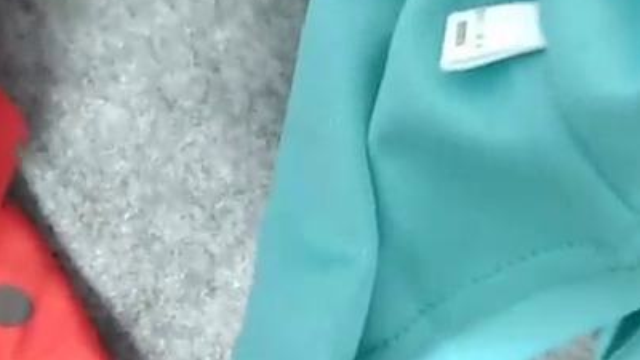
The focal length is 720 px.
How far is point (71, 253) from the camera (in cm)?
15.6
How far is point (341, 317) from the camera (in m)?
0.13
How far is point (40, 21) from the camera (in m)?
0.14
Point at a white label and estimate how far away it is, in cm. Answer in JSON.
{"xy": [493, 34], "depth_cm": 12.9}
